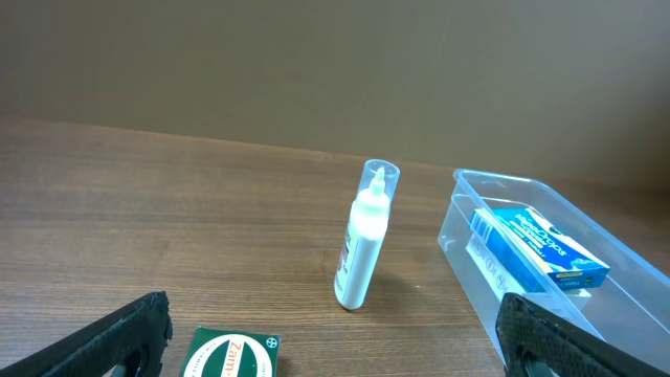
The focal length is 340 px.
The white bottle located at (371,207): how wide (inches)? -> 1.2in
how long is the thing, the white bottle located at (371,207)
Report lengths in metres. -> 0.139m
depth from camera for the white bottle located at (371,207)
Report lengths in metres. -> 0.275m
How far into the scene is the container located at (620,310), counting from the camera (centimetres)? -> 31.2cm
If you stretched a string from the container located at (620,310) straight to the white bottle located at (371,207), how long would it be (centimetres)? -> 25.7cm
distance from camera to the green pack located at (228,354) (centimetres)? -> 22.7cm
